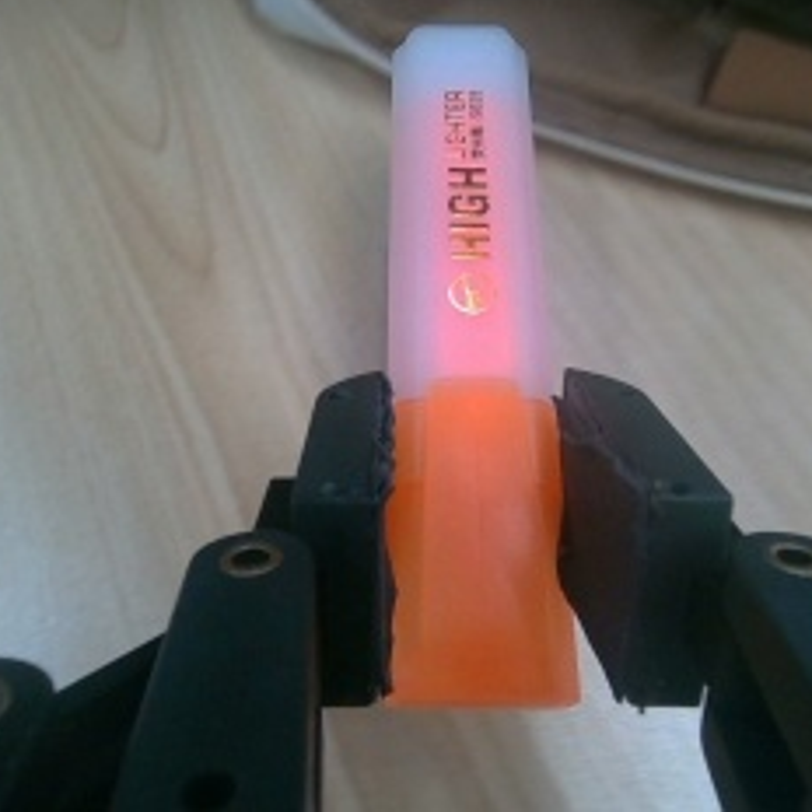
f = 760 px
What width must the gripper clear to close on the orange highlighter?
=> 19 mm.
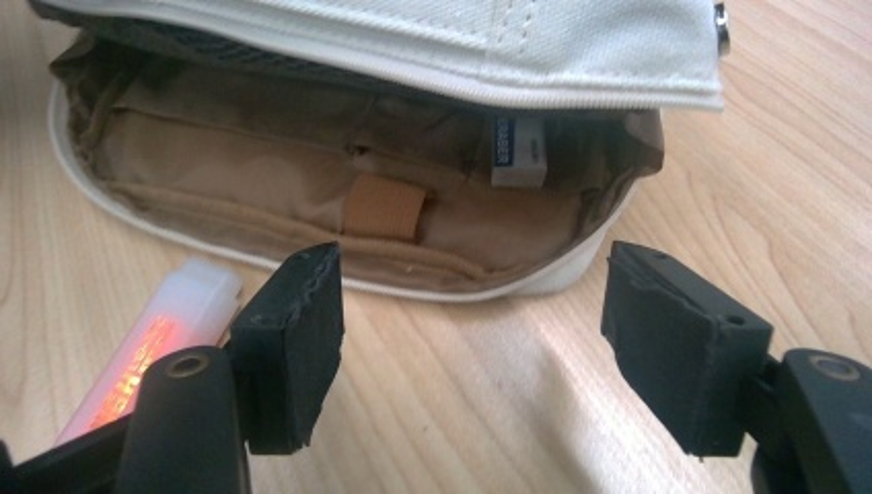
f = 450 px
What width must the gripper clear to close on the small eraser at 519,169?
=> 17 mm.
